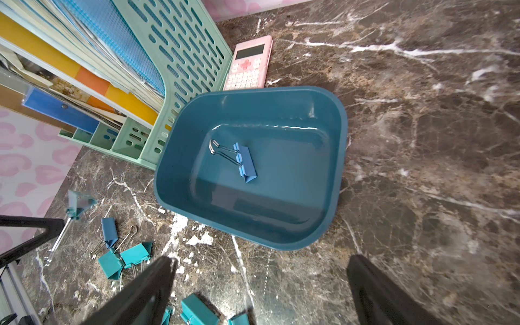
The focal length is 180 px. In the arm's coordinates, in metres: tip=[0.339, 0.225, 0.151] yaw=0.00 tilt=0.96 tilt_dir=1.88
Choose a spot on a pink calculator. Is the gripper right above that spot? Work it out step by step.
Pink calculator: at (248, 70)
Spot straight below the gripper: (306, 260)
Error right in the image ≈ -0.069 m
Error up in the image ≈ 0.287 m
Image right, in the arm's axes = (cos(yaw), sin(yaw)) = (cos(0.00), sin(0.00)) = (1.000, 0.000)
Image up, in the arm's axes = (-sin(yaw), cos(yaw)) = (0.000, 1.000)
Move = error right × image right + error up × image up = -0.069 × (1.000, 0.000) + 0.287 × (0.000, 1.000) = (-0.069, 0.287) m
Target = tip + move = (0.339, 0.225) + (-0.069, 0.287) = (0.270, 0.512) m
Distance to move = √((-0.069)² + 0.287²) = 0.295 m
Lined up (within 0.02 m)? 0.295 ≥ 0.02, so no
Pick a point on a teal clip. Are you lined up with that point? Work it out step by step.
Teal clip: at (136, 254)
Spot straight below the gripper: (306, 260)
Error right in the image ≈ -0.274 m
Error up in the image ≈ 0.003 m
Image right, in the arm's axes = (cos(yaw), sin(yaw)) = (cos(0.00), sin(0.00)) = (1.000, 0.000)
Image up, in the arm's axes = (-sin(yaw), cos(yaw)) = (0.000, 1.000)
Move = error right × image right + error up × image up = -0.274 × (1.000, 0.000) + 0.003 × (0.000, 1.000) = (-0.274, 0.003) m
Target = tip + move = (0.339, 0.225) + (-0.274, 0.003) = (0.065, 0.228) m
Distance to move = √((-0.274)² + 0.003²) = 0.274 m
Lined up (within 0.02 m)? 0.274 ≥ 0.02, so no
